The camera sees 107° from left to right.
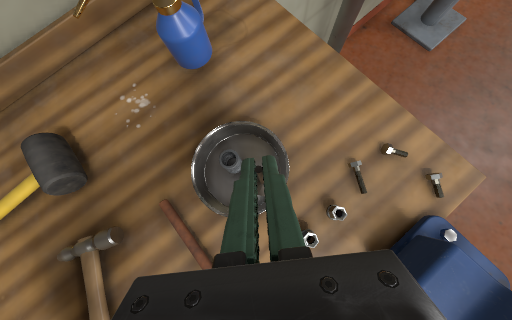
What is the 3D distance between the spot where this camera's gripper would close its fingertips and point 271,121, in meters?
0.192

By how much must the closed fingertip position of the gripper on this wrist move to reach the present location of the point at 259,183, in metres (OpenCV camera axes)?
(0.001, 0.024, 0.063)

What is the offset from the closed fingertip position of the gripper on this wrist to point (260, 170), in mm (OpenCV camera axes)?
(1, 3, -24)

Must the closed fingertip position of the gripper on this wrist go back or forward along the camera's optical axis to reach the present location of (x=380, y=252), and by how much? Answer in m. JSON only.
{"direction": "back", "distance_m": 0.112}

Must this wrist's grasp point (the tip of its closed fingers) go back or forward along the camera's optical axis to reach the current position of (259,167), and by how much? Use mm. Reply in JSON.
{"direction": "back", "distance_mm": 23}

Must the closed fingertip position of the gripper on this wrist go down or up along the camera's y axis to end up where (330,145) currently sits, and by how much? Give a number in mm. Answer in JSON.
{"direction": "up", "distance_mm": 30}

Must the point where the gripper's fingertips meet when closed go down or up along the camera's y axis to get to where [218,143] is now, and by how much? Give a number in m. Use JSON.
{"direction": "up", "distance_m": 0.033}

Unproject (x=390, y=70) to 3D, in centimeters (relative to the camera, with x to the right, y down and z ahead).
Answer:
(91.8, -61.1, 129.6)

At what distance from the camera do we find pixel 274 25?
0.387 metres

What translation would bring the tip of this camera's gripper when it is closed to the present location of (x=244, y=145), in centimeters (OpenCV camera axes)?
(-2.3, -3.0, 15.7)

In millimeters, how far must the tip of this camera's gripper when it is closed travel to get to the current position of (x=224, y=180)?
159

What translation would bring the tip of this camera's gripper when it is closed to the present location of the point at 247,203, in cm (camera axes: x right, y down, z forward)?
(-0.8, 1.9, -6.4)

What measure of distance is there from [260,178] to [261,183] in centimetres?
5.4

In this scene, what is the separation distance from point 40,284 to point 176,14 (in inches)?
19.19

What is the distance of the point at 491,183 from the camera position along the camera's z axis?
3.618ft

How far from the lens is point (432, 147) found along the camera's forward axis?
0.314m

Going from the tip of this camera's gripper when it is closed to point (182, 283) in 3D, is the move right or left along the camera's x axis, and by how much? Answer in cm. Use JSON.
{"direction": "left", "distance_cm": 2.5}

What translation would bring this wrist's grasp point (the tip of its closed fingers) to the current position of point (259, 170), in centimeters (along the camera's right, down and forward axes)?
(0.0, 0.3, -2.4)

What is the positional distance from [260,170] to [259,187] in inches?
3.63

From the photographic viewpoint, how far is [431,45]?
1.281 m
